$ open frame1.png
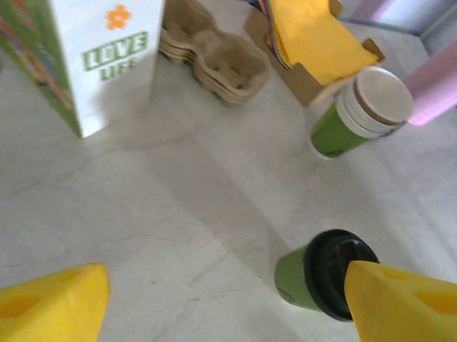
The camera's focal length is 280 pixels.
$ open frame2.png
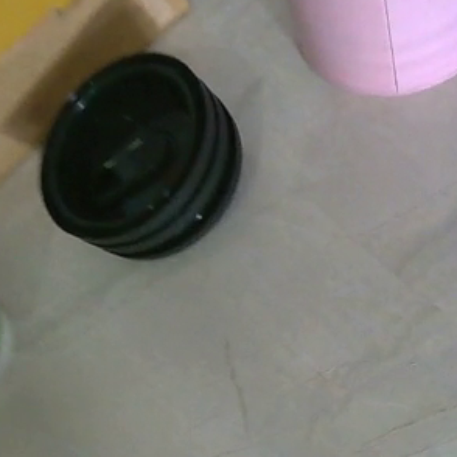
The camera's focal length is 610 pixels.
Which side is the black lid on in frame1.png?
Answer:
right
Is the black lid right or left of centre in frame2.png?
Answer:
left
